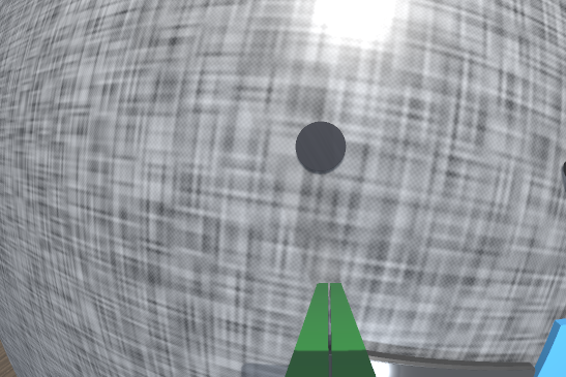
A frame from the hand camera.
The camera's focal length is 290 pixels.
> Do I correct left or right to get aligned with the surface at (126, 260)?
Left, judging by the image.
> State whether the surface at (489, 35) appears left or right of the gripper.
Right, judging by the image.
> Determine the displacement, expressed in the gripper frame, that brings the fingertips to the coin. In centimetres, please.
0.4 cm to the left, 7.1 cm up and 0.4 cm forward in the gripper frame.
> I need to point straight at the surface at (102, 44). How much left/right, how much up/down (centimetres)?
About 14.6 cm to the left and 14.8 cm up.
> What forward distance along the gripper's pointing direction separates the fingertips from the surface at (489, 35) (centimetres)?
I'd say 0.5 cm.
